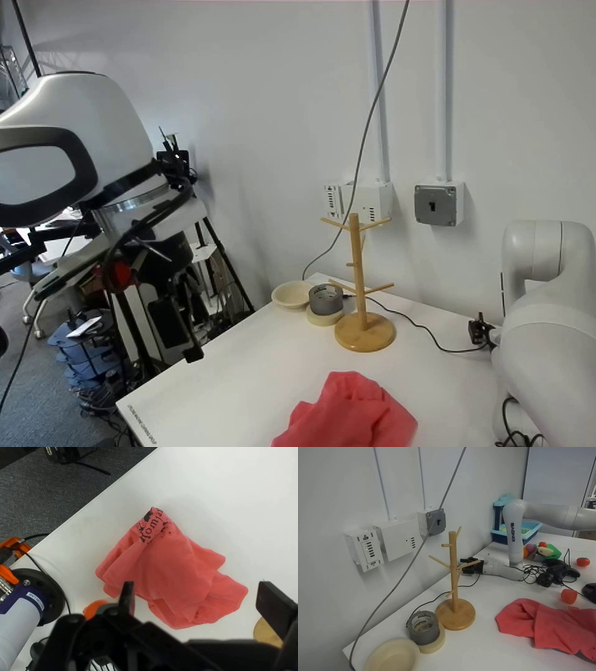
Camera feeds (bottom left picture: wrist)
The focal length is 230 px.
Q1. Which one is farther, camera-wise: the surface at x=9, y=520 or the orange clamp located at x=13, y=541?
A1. the surface at x=9, y=520

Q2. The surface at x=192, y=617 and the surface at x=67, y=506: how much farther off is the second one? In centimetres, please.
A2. 69.6 cm

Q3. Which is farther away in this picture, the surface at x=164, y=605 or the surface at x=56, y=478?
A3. the surface at x=56, y=478

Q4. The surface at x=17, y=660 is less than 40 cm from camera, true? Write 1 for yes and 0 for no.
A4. 0

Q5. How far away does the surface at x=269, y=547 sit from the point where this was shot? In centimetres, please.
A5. 50.2 cm

